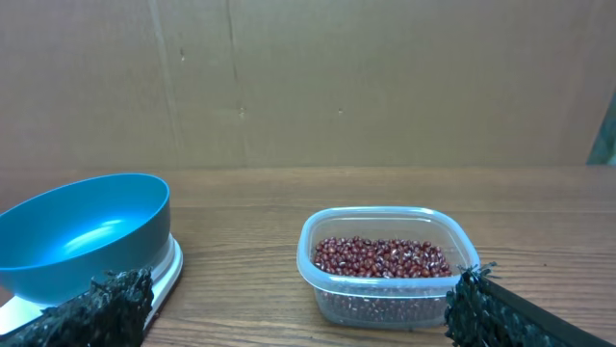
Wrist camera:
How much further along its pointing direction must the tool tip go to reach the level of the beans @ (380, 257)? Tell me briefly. Something like 17.5 cm.
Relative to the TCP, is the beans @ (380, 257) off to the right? Yes.
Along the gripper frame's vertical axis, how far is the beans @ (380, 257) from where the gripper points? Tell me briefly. Move the gripper 13.5 cm down.
